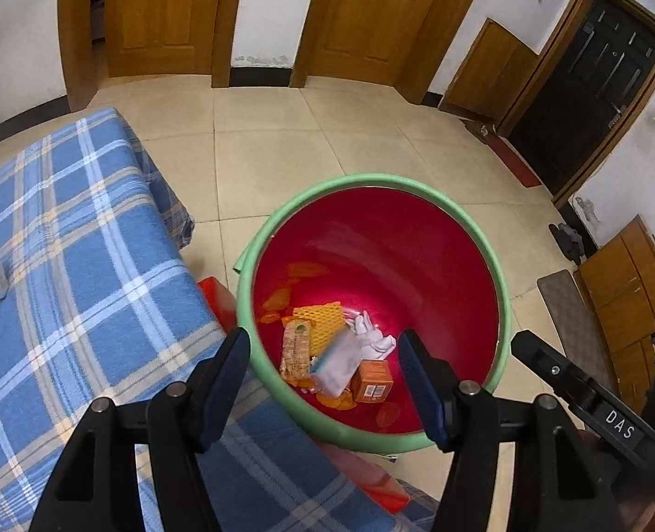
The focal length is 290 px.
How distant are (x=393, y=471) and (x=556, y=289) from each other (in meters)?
1.220

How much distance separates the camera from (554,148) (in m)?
1.626

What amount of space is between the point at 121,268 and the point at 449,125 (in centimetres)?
213.9

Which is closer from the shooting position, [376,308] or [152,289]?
[152,289]

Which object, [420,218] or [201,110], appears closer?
[420,218]

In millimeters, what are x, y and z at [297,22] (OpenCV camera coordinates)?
(-156, -1252, 1059)

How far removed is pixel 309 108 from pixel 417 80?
92.8 cm

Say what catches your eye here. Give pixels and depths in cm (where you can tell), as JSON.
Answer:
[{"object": "red bin", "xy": [492, 249]}, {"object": "white box", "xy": [338, 362], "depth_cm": 35.5}, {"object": "table", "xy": [99, 277], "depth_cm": 13.1}]

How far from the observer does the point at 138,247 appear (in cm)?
14.9

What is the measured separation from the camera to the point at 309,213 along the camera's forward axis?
10.52 inches

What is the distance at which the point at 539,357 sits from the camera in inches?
5.01

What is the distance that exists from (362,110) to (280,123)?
0.545 meters

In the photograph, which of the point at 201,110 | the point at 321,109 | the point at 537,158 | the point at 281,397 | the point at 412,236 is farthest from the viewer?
the point at 537,158

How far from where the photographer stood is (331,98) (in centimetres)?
144.3

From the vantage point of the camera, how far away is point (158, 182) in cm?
35.5

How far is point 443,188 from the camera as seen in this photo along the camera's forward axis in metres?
1.242

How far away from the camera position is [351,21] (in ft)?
4.185

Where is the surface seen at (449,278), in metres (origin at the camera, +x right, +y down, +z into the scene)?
(0.141, 0.015, 0.309)
